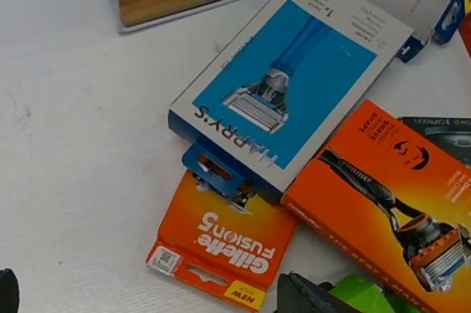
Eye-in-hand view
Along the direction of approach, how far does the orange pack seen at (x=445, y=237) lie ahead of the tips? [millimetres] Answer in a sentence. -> Projected onto the approach axis, the distance from the fingertips to the orange pack seen at (x=445, y=237) comes to 124 mm.
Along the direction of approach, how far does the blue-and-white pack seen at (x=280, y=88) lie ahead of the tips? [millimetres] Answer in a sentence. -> Projected onto the approach axis, the distance from the fingertips to the blue-and-white pack seen at (x=280, y=88) comes to 250 mm.
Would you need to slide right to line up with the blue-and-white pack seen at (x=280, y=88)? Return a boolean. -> True
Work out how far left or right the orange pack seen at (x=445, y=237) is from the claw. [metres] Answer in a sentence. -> To be in line with the orange pack seen at (x=445, y=237), the fingertips should slide 0.195 m to the right.
